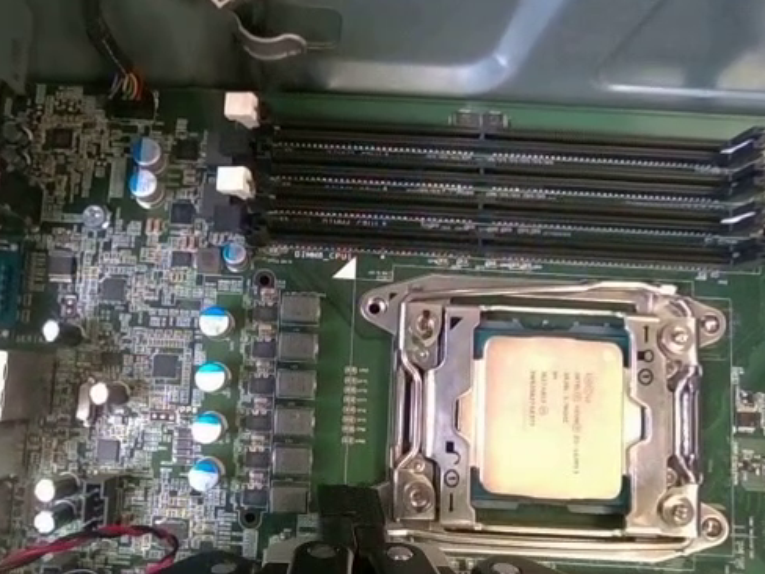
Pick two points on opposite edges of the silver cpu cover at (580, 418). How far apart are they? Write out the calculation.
Real span ≈ 8.2 cm
Edge pixels: (391, 418), (696, 418)
Span in pixels = 696 − 391 = 305 px
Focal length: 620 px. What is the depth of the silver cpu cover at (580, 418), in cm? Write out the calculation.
Depth = focal length × real span / span in pixels = 620 × 8.2 / 305 = 16.7 cm
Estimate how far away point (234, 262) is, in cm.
16.7
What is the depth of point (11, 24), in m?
0.13
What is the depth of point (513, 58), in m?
0.16
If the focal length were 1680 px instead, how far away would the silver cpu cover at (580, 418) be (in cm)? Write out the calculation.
Depth = focal length × real span / span in pixels = 1680 × 8.2 / 305 = 45.2 cm
